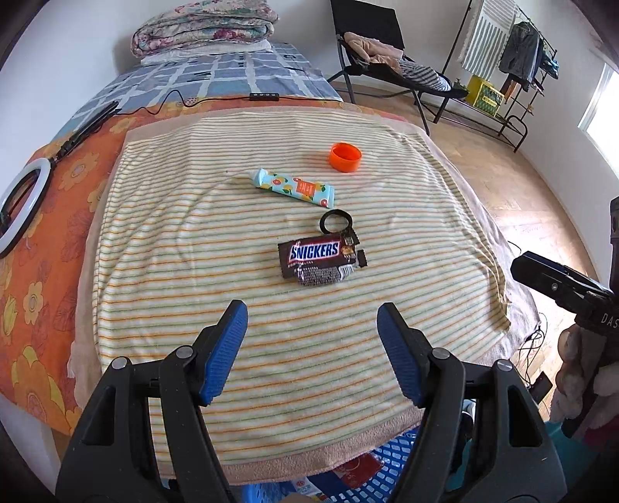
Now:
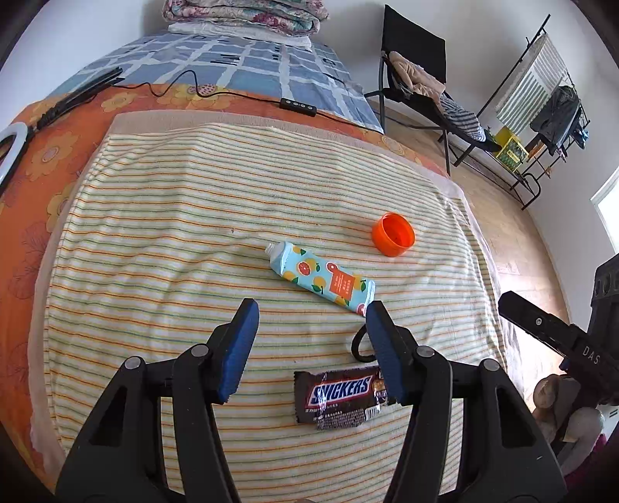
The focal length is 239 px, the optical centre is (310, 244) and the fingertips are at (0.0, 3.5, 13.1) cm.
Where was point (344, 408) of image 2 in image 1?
[320, 265]
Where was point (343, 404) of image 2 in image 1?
[318, 262]
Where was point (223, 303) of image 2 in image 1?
[225, 209]
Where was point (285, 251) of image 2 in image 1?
[260, 172]
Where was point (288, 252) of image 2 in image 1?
[263, 174]
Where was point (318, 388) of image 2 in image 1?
[294, 248]
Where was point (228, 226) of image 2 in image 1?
[224, 171]
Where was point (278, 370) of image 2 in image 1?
[266, 244]
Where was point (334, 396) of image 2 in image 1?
[310, 256]
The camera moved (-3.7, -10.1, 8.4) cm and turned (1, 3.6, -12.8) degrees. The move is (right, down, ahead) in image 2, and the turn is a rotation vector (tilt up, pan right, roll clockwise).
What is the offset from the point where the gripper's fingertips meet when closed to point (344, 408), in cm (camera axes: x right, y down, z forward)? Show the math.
Match in image 1: (320, 265)
Lens distortion: too large to triangulate
Depth ≈ 15.0 cm
Right of the camera ≈ 2.6 cm
Down from the camera ≈ 12.5 cm
Offset = (right, down, depth) - fingertips = (2.6, 12.5, 15.0) - (0.0, 3.5, 13.1) = (2.6, 9.0, 1.9) cm
Between the fingers? no
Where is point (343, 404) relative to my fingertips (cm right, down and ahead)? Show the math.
Match in image 1: (318, 262)
Lens distortion: too large to triangulate
Depth ≈ 15.1 cm
Right of the camera ≈ 2.5 cm
Down from the camera ≈ 12.2 cm
Offset = (right, down, depth) - fingertips = (2.5, 12.2, 15.1) - (0.0, 3.5, 13.1) = (2.5, 8.7, 2.0) cm
Between the fingers? no
